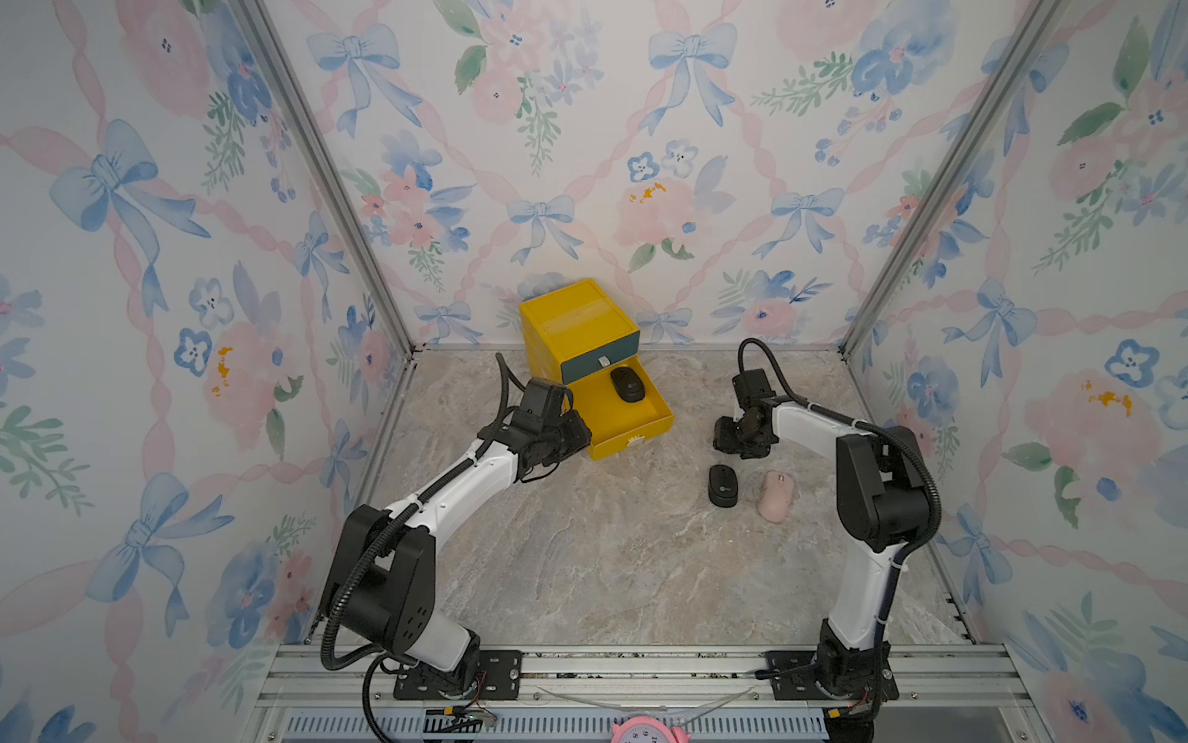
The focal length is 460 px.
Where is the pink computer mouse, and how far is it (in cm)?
(774, 496), 94.2 cm
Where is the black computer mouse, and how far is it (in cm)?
(723, 479), 97.8 cm
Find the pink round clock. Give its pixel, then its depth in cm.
(635, 729), 69.1 cm
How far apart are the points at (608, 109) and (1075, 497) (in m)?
0.960
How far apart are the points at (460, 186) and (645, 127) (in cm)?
38.3
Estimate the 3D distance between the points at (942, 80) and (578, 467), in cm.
96.5
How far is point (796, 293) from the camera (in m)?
1.155
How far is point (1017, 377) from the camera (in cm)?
76.6
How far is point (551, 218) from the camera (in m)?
0.999
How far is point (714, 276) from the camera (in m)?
1.107
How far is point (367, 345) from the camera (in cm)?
107.8
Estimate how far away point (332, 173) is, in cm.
89.1
